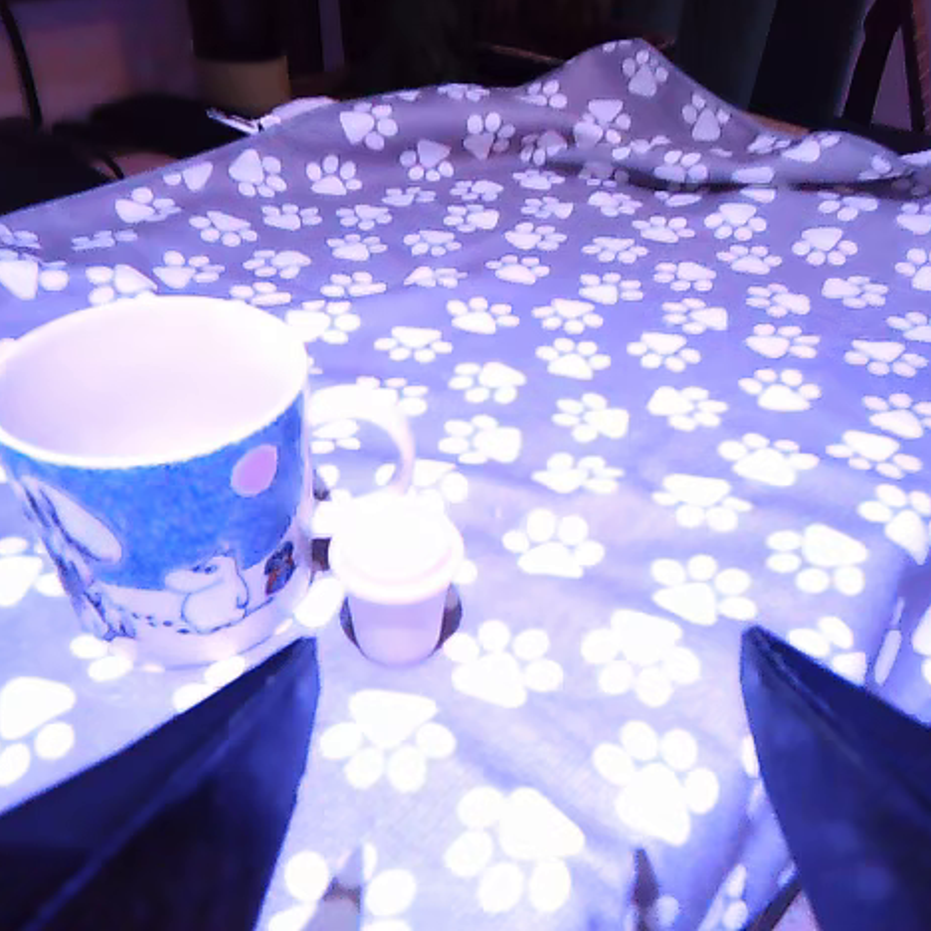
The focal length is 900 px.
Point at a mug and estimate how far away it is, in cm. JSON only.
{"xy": [150, 422], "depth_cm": 28.6}
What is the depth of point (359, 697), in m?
0.255
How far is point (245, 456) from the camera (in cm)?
22.5
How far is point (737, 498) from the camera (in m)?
0.329
